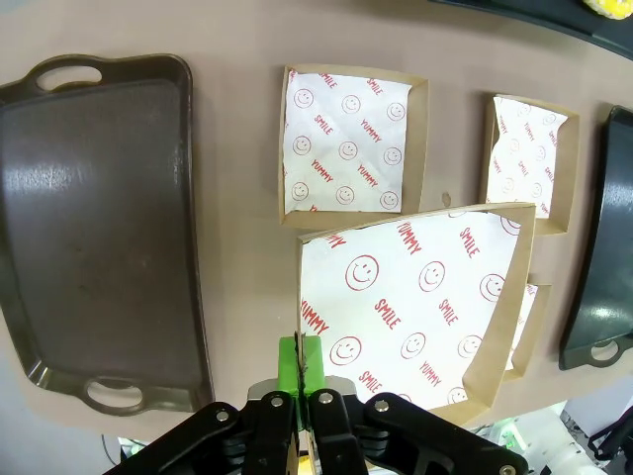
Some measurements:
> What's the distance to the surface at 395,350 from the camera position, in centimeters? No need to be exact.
18
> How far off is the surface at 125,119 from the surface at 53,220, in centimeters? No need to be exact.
14
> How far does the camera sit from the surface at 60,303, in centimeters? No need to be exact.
35
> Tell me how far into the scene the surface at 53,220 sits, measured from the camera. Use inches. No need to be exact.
13
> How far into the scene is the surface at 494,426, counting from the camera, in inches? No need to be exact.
26
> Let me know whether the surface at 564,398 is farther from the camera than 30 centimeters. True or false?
true
